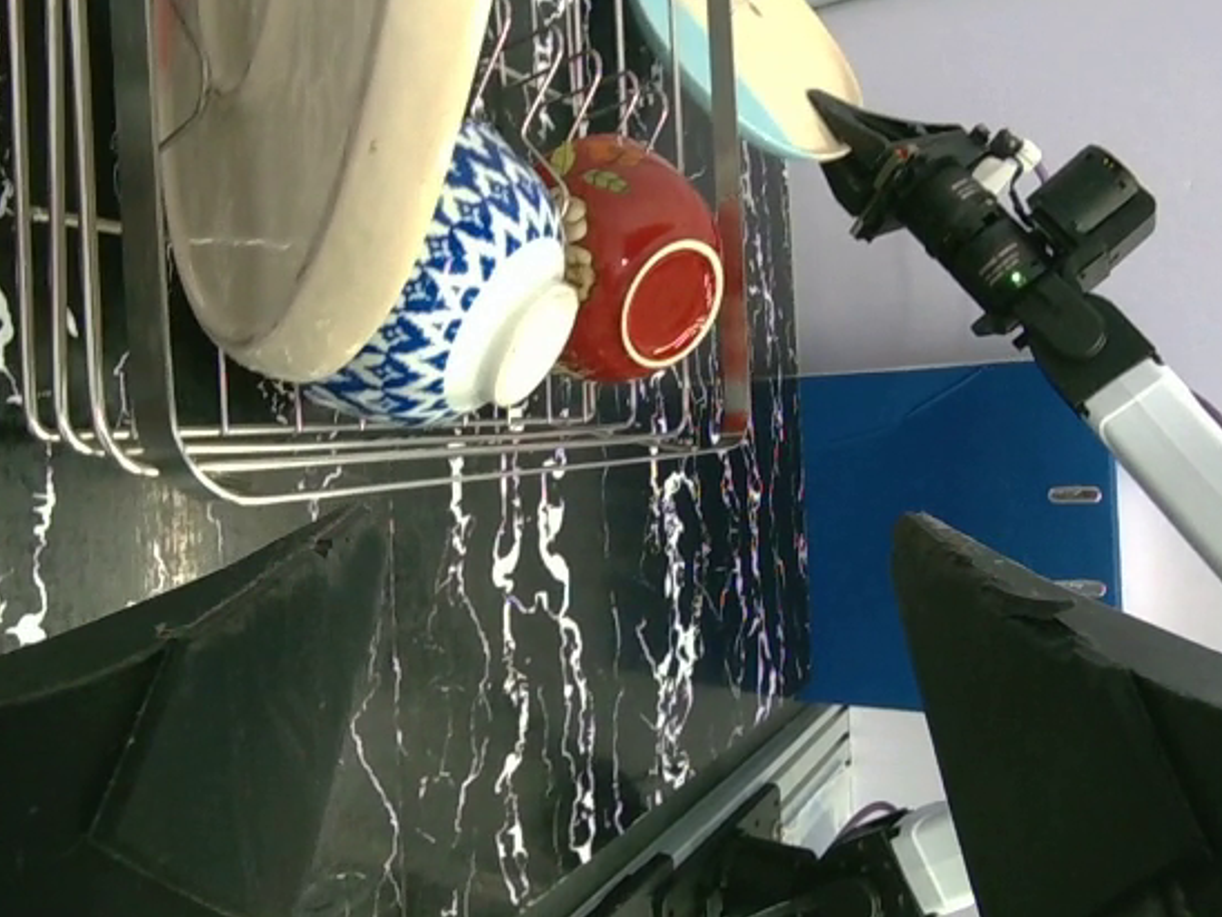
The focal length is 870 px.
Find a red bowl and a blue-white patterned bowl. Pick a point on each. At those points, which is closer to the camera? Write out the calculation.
Red bowl: pixel (641, 235), depth: about 36.3 cm
Blue-white patterned bowl: pixel (473, 335), depth: about 28.1 cm
Compare the depths: 28.1 < 36.3
Closer: blue-white patterned bowl
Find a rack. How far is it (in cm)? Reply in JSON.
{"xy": [166, 409], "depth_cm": 18.3}
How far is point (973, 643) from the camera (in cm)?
11.5
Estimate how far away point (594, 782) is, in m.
0.51
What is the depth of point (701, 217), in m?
0.38
